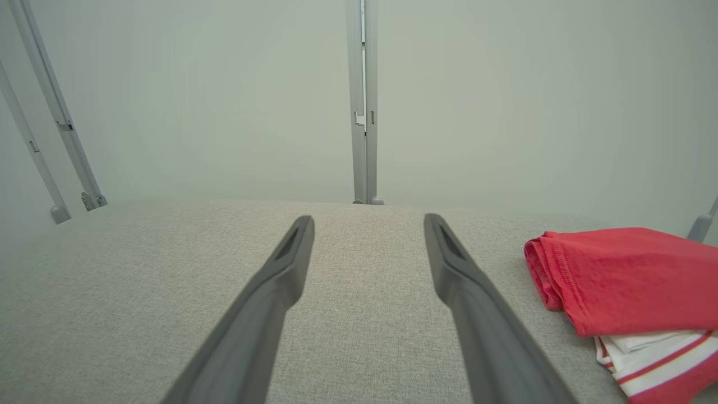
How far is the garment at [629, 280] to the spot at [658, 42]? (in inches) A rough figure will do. Around 29 in.
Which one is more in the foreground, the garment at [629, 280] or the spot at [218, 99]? The garment at [629, 280].
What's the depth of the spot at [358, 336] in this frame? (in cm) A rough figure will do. Around 26 cm.
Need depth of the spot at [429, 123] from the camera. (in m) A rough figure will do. Around 0.77 m.
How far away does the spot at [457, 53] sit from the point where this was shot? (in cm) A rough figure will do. Around 69 cm.
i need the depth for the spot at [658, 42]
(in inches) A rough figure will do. Around 24 in.
